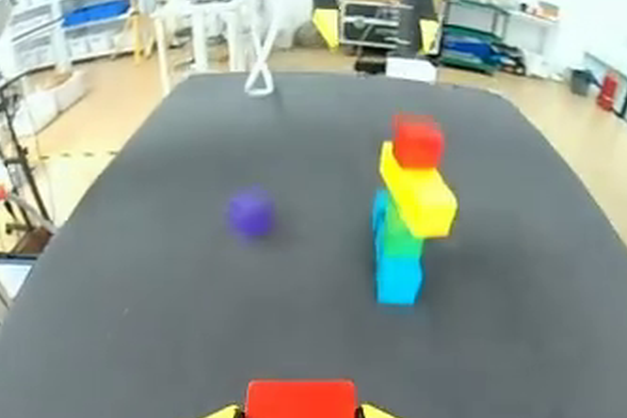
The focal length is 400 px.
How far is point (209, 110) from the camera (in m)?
0.596
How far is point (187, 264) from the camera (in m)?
0.347
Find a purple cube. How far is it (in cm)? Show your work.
Pixel: (253, 209)
Endpoints: (251, 189), (251, 236)
Apparent span = 236 − 189 = 47 px
True span ≈ 4.5 cm
Depth = focal length × true span / apparent span = 400 × 4.5 / 47 = 38.3 cm
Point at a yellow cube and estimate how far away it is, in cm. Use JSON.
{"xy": [424, 200], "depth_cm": 27.6}
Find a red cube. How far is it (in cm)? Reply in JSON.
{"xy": [417, 134], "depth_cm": 28.8}
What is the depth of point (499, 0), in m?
3.339
